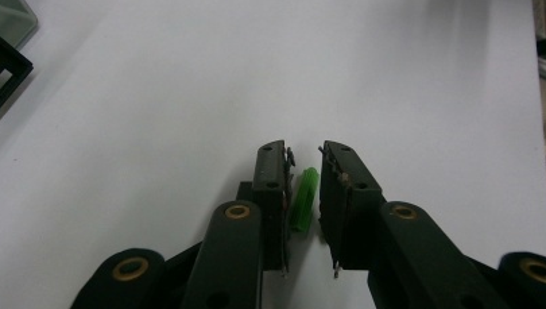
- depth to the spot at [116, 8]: 14.0 centimetres
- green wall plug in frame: True
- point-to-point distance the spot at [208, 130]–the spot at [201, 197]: 2.8 centimetres
